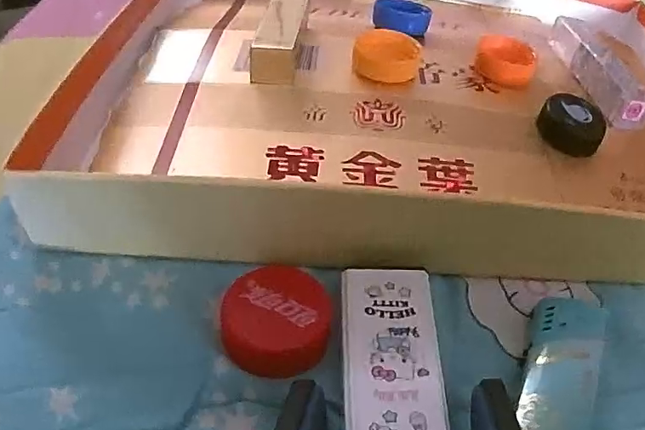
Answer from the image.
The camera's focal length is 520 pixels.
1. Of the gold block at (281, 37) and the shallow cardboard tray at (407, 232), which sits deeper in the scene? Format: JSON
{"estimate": "gold block"}
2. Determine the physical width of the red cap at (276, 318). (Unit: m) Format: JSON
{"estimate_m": 0.030}
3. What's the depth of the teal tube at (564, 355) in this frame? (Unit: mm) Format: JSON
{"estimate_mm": 136}
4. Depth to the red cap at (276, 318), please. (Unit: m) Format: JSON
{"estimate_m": 0.129}
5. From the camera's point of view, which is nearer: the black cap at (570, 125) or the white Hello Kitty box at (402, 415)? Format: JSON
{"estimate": "white Hello Kitty box"}
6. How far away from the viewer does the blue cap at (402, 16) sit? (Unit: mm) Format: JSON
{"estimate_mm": 241}
